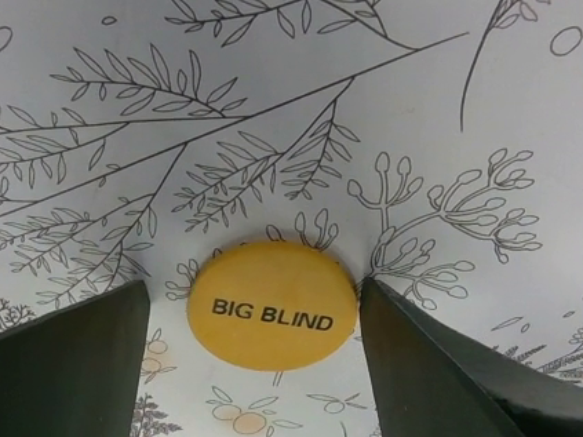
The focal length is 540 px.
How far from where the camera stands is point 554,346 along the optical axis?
0.169m

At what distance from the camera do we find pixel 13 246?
13.9 cm

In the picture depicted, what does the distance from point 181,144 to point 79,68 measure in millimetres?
27

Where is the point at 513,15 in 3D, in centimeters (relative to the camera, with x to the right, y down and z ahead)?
(4.5, -4.1, 11.3)

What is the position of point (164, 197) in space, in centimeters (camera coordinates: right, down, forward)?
(-3.2, -0.5, 13.3)

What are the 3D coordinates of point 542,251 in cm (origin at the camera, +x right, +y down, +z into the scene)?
(6.7, 0.9, 14.8)

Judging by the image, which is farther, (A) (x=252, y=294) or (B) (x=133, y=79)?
(A) (x=252, y=294)

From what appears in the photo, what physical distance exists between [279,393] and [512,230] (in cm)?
8.9

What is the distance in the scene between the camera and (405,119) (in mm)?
124

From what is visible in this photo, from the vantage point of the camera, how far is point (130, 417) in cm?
12.0

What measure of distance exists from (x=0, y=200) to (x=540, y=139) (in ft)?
0.431

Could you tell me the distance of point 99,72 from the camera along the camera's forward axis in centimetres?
11.4

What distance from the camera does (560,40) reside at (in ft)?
0.381

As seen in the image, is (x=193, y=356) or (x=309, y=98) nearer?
(x=309, y=98)

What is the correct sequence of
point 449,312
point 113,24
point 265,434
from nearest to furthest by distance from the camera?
point 113,24 < point 449,312 < point 265,434

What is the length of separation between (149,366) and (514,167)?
0.392ft

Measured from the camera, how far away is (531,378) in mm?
84

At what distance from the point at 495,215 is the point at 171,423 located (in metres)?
0.126

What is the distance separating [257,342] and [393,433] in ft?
0.165

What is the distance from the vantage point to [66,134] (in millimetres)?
122

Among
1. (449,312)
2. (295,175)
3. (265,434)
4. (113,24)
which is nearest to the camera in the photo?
(113,24)

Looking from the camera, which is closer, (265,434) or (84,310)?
(84,310)

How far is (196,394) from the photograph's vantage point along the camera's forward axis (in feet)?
0.577
